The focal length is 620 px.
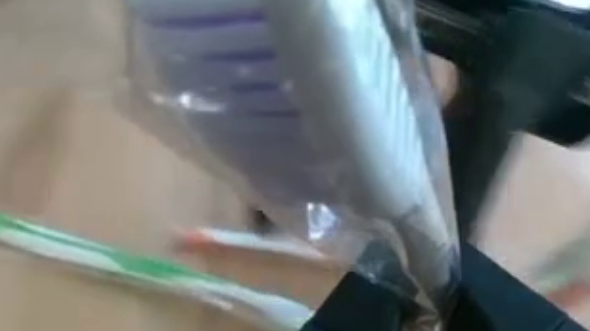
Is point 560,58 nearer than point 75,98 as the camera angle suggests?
Yes

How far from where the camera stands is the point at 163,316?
305 mm

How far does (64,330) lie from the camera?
28.7 cm

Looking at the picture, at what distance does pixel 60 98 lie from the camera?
0.383 metres

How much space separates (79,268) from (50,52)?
0.164 meters

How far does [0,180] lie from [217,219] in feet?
0.361

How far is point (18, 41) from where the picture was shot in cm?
40.6

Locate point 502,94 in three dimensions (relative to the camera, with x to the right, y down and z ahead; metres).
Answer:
(0.055, -0.019, 0.159)

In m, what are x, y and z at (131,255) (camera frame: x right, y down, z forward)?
(-0.079, 0.044, 0.316)

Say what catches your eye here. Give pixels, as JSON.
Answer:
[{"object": "plastic-wrapped white toothbrush", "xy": [326, 43]}]

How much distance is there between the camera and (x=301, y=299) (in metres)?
0.335

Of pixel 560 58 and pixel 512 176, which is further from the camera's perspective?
pixel 512 176

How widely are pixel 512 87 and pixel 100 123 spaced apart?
27.7 cm

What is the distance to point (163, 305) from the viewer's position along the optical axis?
0.310 meters

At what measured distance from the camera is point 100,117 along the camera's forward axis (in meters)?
0.383

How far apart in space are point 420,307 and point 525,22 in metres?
0.101

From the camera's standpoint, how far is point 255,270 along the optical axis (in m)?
0.338

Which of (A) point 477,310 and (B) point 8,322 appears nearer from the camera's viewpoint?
(A) point 477,310
